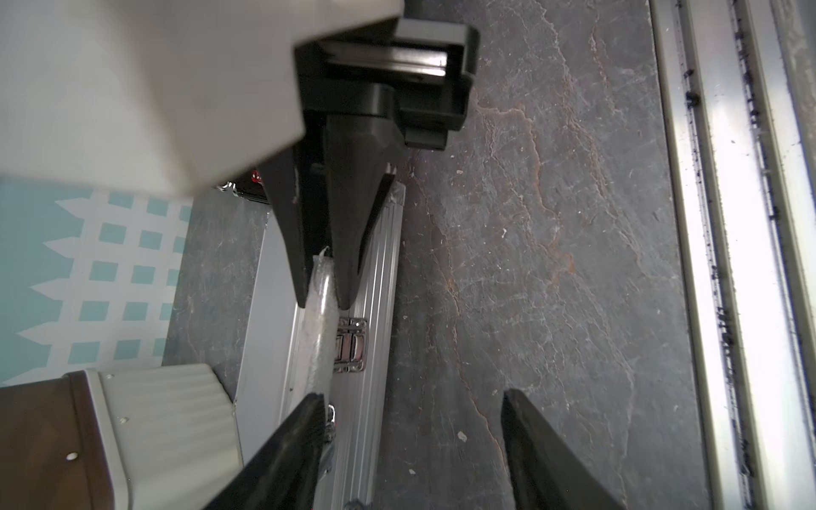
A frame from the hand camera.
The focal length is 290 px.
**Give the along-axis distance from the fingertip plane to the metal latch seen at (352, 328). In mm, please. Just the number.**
58

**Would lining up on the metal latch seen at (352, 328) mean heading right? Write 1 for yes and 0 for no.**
0

